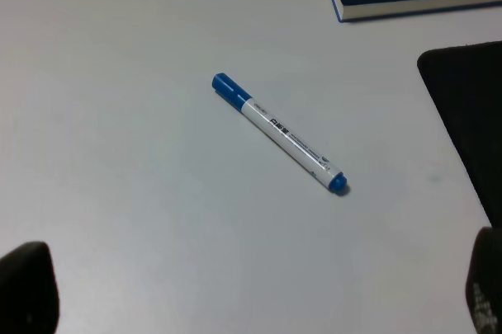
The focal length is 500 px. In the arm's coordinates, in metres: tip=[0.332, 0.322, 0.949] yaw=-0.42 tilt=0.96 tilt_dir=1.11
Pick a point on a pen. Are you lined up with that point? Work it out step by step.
Pen: at (290, 142)
Going straight down, the gripper lands: below the picture
Error right in the picture ≈ 0.047 m
Error up in the picture ≈ 0.163 m
Picture right, in the arm's axes = (cos(yaw), sin(yaw)) = (cos(-0.42), sin(-0.42)) = (0.913, -0.408)
Picture up, in the arm's axes = (-sin(yaw), cos(yaw)) = (0.408, 0.913)
Move = error right · picture right + error up · picture up = 0.047 · (0.913, -0.408) + 0.163 · (0.408, 0.913) = (0.109, 0.130) m
New position = tip + move = (0.332, 0.322) + (0.109, 0.130) = (0.441, 0.452) m
Distance to move = √(0.109² + 0.130²) = 0.170 m
Lined up (within 0.02 m)? 0.170 ≥ 0.02, so no
